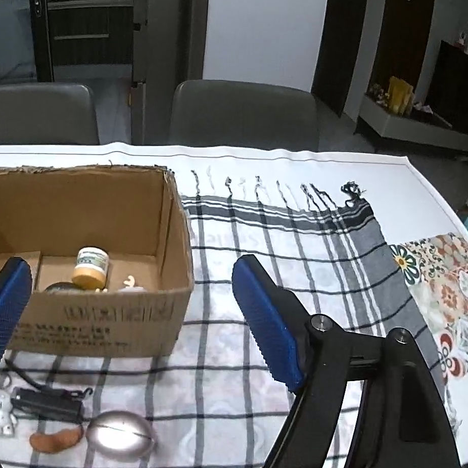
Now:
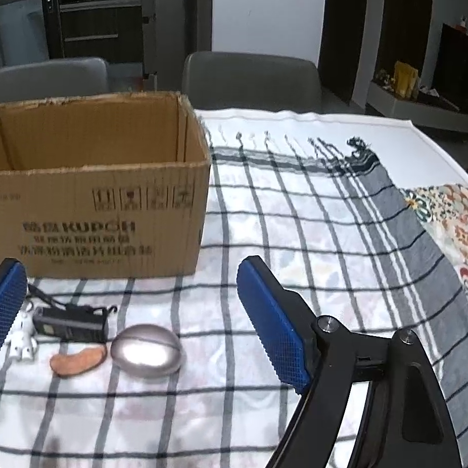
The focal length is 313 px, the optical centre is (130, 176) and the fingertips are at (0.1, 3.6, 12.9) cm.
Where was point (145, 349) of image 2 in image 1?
[118, 436]
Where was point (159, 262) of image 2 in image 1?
[136, 351]
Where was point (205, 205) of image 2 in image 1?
[185, 307]
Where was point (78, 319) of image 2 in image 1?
[54, 404]
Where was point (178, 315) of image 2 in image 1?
[152, 398]
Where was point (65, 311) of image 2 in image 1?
[41, 395]
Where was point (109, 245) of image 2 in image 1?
[84, 340]
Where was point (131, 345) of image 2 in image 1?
[105, 432]
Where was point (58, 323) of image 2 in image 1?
[35, 404]
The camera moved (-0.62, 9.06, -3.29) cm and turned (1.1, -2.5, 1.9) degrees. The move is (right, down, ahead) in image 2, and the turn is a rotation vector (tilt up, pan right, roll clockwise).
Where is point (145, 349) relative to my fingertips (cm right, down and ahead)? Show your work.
Same point in image 1: (118, 436)
Lens distortion: too large to triangulate
Estimated depth ≈ 23.3 cm
Right of the camera ≈ 1.3 cm
Down from the camera ≈ 14.4 cm
Offset = (right, down, depth) − fingertips = (1.3, 14.4, 23.3) − (0.1, 3.6, 12.9) = (1.2, 10.8, 10.4) cm
Would the fingertips close on that exact spot? no
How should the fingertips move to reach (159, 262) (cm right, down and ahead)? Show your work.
Same point in image 1: (136, 351)
Lens distortion: too large to triangulate
Estimated depth ≈ 30.4 cm
Right of the camera ≈ 3.0 cm
Down from the camera ≈ 8.6 cm
Offset = (right, down, depth) − fingertips = (3.0, 8.6, 30.4) − (0.1, 3.6, 12.9) = (2.9, 5.0, 17.5) cm
Would the fingertips close on that exact spot? no
